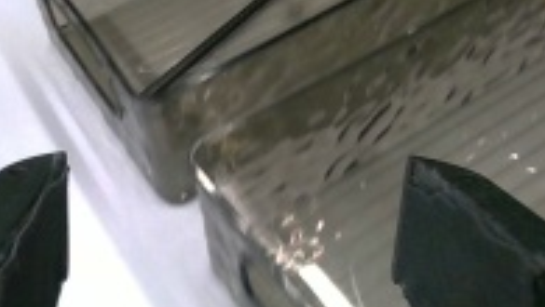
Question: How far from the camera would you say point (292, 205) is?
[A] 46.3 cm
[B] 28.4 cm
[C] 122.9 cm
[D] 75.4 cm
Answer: B

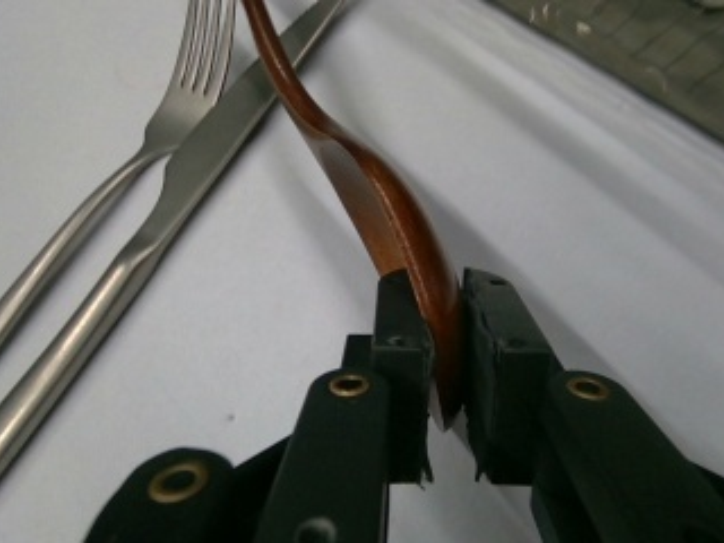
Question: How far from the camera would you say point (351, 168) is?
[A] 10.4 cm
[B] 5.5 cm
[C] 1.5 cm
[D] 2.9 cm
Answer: A

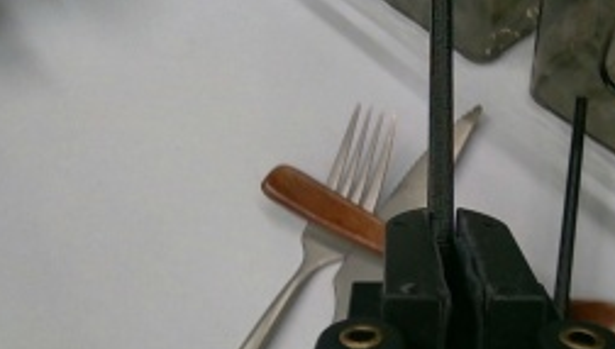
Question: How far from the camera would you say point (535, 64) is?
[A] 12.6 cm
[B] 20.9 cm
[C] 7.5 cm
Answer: B

